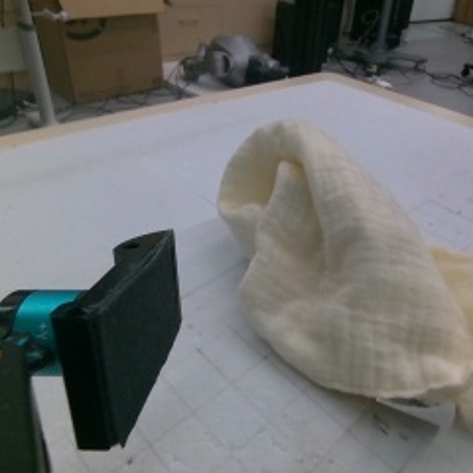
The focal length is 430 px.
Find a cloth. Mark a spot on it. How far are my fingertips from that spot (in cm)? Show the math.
Where the fingertips would meet: pixel (331, 260), depth ≈ 11.2 cm
Cloth: pixel (347, 296), depth ≈ 18.0 cm
Forward = object depth - fingertip depth = 18.0 - 11.2 = 6.8 cm
Right of the fingertips ≈ 1.4 cm
Down from the fingertips ≈ 1.9 cm
Total distance = √(forward² + right² + down²) = √(6.8² + 1.4² + 1.9²) = 7.2 cm
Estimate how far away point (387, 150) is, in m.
0.42
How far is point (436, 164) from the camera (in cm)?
40.3
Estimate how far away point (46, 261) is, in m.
0.23
